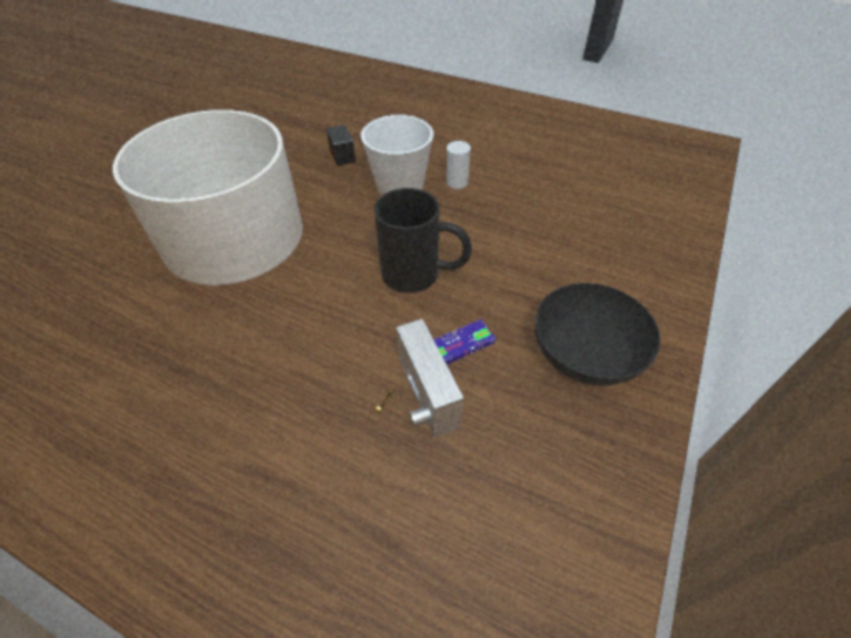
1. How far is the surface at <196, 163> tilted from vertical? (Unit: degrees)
about 0 deg
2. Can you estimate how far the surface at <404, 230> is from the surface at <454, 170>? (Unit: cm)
about 21 cm
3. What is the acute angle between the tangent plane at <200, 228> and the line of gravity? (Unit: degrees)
about 0 deg
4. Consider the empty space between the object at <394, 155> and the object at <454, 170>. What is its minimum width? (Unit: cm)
about 2 cm
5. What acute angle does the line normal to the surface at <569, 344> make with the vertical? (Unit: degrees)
about 0 deg
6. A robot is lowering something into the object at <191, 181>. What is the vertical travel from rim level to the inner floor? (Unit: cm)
about 11 cm
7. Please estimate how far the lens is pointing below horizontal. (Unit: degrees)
about 51 deg
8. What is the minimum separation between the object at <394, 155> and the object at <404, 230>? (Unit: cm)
about 9 cm
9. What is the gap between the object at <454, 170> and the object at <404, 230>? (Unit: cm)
about 14 cm
